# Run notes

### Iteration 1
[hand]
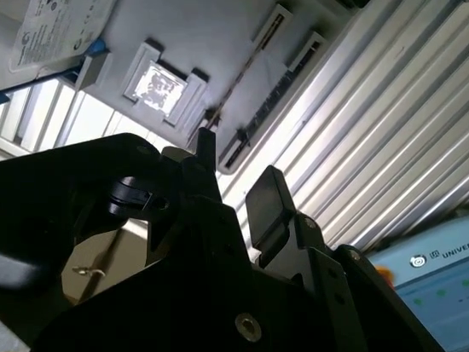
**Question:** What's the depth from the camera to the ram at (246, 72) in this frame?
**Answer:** 298mm.

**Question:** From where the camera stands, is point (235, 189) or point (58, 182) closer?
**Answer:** Point (58, 182).

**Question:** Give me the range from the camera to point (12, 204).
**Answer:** 67mm.


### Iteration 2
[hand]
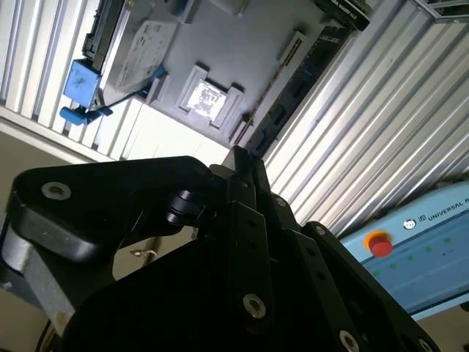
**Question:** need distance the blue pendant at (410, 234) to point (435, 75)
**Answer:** 213mm.


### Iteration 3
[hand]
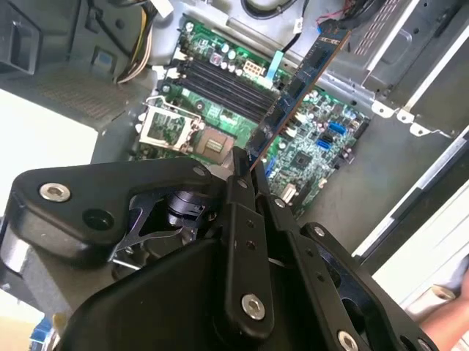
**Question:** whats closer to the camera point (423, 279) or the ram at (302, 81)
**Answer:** The ram at (302, 81).

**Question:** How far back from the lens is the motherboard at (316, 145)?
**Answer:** 370mm.

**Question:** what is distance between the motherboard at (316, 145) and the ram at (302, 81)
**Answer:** 242mm.

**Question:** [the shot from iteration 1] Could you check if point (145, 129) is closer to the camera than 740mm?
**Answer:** Yes.

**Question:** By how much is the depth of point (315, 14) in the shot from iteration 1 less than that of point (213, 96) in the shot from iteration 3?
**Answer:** 63mm.


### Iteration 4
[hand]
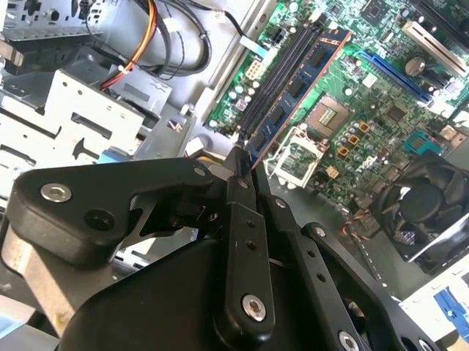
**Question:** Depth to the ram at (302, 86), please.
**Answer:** 139mm.


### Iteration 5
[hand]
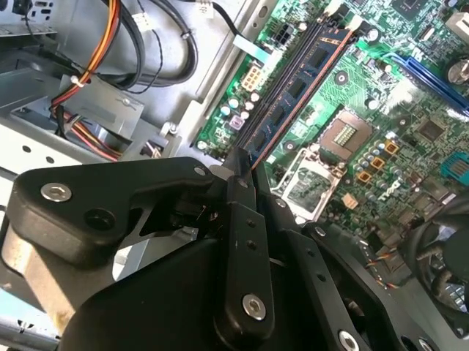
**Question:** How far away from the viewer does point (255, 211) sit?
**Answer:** 104mm.

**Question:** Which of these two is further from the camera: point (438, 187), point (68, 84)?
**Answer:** Point (438, 187).

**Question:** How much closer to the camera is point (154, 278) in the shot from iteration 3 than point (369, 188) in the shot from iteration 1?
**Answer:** 295mm.

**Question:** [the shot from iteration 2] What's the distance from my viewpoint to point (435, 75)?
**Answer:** 337mm.


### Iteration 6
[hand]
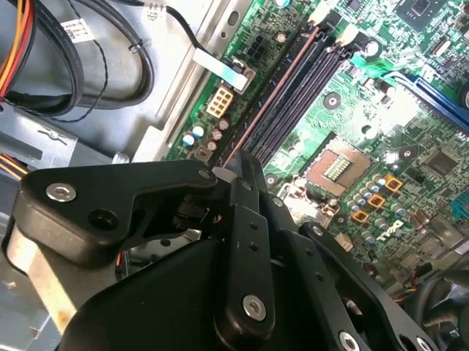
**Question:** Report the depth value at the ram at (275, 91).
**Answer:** 166mm.

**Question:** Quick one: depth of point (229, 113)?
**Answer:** 200mm.

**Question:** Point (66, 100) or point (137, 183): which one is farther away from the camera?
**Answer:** Point (66, 100).

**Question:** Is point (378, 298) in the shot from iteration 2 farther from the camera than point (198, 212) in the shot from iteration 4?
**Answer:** No.

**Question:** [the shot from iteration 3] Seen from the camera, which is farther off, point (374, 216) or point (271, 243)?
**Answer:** Point (374, 216).

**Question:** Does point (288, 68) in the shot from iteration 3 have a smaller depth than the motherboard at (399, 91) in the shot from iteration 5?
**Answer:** No.

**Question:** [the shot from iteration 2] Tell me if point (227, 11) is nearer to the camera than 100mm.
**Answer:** No.

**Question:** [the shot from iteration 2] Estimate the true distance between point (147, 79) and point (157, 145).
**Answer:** 104mm.

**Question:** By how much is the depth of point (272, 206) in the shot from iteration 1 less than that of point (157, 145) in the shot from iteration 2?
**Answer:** 253mm.

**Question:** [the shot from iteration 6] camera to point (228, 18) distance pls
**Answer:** 186mm.

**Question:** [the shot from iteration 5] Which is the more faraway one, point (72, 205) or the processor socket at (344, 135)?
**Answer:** The processor socket at (344, 135).

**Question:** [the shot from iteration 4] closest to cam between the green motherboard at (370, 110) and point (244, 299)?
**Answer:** Point (244, 299).

